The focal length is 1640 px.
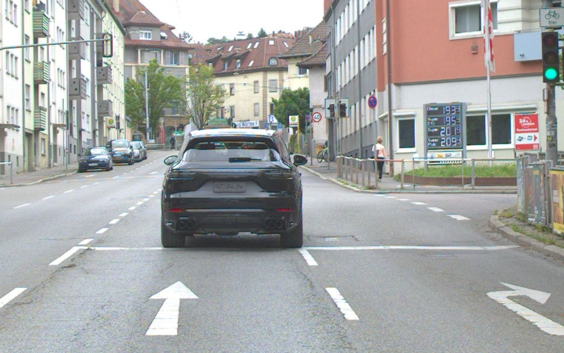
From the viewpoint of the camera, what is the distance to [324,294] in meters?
16.4

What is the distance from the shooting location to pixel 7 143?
74.2 m

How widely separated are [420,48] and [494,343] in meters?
52.6

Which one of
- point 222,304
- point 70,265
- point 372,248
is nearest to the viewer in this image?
point 222,304

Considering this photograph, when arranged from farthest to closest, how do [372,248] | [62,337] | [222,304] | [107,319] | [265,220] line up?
[372,248], [265,220], [222,304], [107,319], [62,337]

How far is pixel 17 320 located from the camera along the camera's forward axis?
13.9 meters

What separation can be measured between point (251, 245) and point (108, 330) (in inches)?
417

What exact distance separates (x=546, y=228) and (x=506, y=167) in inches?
1055

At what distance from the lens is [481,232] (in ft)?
86.3

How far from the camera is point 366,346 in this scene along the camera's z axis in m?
12.2

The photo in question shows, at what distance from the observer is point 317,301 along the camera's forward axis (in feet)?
51.3

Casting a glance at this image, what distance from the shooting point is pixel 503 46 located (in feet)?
181

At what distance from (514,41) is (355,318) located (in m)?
48.3

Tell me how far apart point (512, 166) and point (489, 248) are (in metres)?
28.5

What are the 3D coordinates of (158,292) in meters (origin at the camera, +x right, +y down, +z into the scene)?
(-1.23, 1.15, 16.41)

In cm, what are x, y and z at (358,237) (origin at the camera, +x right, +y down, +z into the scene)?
(120, 95, 2569)

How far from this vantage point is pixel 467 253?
72.9 ft

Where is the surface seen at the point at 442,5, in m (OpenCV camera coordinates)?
(6.22, -6.57, 63.74)

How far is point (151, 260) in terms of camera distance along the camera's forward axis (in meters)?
20.8

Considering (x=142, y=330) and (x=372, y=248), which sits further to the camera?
(x=372, y=248)

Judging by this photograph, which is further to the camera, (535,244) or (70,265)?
(535,244)

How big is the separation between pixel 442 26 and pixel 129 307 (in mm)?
49877

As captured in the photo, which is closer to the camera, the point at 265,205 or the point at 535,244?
the point at 265,205
